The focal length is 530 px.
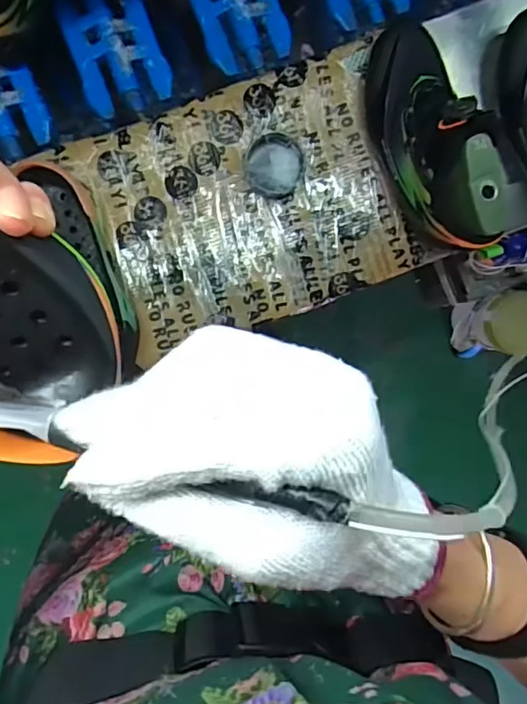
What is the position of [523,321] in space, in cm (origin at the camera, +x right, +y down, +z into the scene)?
(30.3, -3.6, 61.6)

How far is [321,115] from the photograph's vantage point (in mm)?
557

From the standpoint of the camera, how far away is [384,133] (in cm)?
53.4

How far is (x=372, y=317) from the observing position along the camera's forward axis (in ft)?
3.856

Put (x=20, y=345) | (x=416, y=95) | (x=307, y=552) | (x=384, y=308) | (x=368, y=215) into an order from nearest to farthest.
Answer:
1. (x=307, y=552)
2. (x=20, y=345)
3. (x=416, y=95)
4. (x=368, y=215)
5. (x=384, y=308)

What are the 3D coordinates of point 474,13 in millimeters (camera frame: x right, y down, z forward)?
(224, -359, 561)

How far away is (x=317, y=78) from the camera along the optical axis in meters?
0.552

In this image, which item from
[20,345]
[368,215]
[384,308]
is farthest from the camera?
[384,308]

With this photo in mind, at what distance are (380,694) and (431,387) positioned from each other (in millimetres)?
1057

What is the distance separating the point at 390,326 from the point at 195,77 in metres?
0.653

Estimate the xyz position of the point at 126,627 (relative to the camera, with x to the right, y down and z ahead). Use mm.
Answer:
(-83, 166, 318)

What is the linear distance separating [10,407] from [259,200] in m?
0.405

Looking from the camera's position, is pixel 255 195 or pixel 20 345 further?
pixel 255 195

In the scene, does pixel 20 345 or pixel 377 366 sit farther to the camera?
pixel 377 366

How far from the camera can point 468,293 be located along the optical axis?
64.4cm

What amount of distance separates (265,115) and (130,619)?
1.563 ft

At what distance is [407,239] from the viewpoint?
1.887 ft

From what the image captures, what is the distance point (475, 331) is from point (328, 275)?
0.234m

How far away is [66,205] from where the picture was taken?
0.529m

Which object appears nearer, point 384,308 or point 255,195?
point 255,195

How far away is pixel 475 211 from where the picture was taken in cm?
46.5

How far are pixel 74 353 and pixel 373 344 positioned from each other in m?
1.030

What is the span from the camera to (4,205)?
166mm
